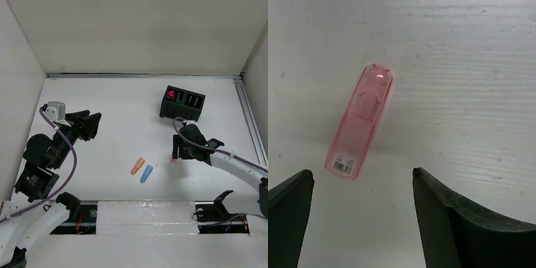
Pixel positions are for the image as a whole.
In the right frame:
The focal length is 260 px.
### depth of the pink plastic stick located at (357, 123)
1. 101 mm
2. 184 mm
2.

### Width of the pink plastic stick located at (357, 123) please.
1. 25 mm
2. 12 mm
1.

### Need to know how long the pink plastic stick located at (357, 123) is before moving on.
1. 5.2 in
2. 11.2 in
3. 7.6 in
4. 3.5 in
4.

